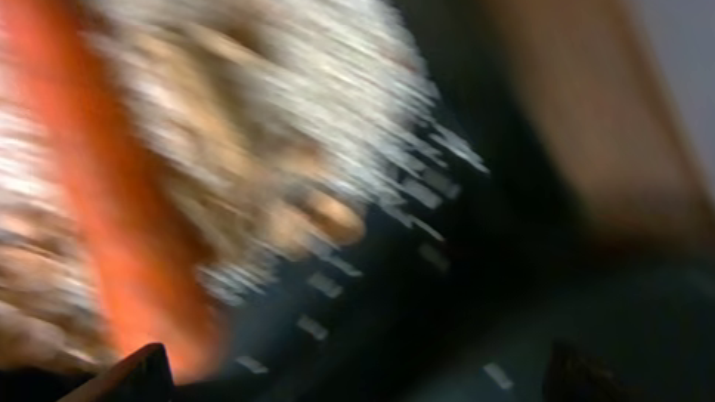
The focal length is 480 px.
Question: Is the carrot near (96, 182) located on the left relative to the gripper in this image? Answer in JSON.
Answer: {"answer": true}

Question: How far ahead along the tool axis is the carrot near (96, 182) from the TCP? (in inches) Answer in JSON.
Answer: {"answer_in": 2.2}

